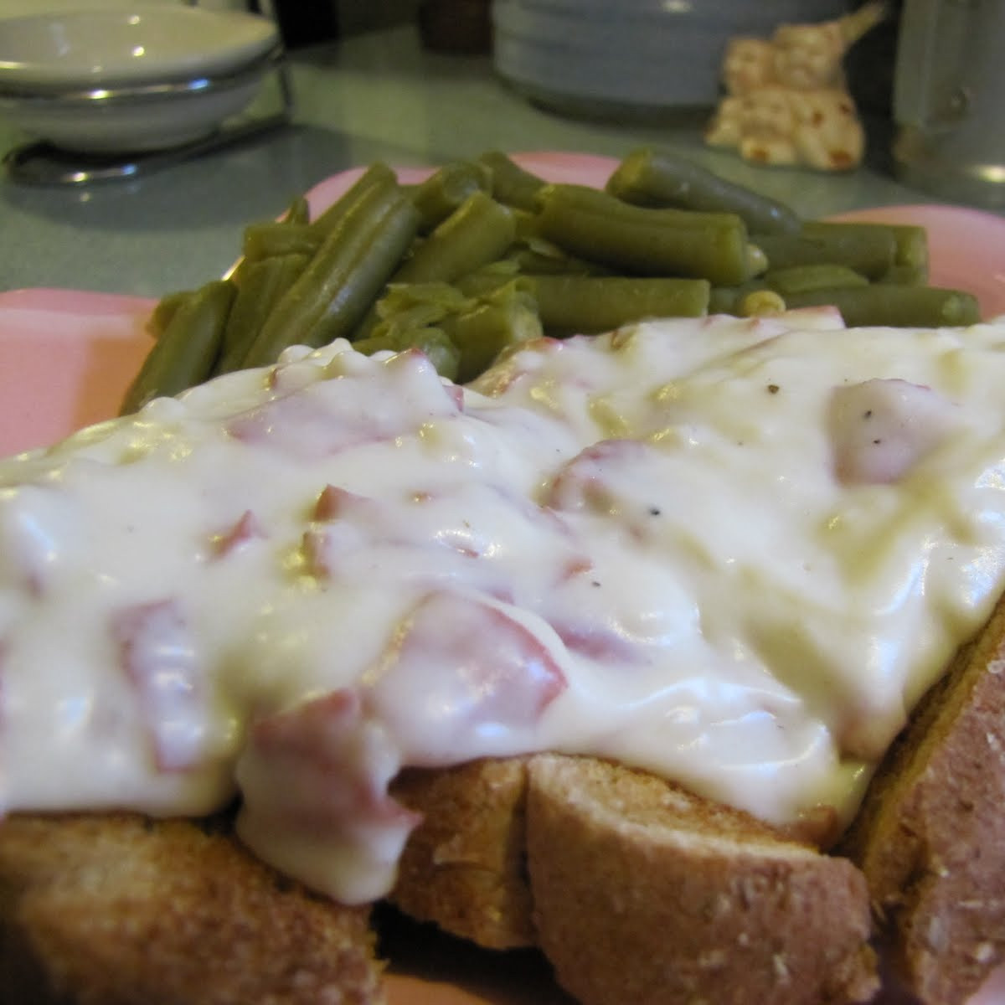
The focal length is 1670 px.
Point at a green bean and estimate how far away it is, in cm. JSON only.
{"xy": [649, 236], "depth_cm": 27.2}
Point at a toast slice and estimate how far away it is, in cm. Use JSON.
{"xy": [468, 851], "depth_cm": 18.0}
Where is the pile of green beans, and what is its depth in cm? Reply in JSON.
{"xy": [531, 268], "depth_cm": 27.8}
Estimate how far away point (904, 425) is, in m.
0.204
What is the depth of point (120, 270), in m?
0.324
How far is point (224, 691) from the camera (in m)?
0.175
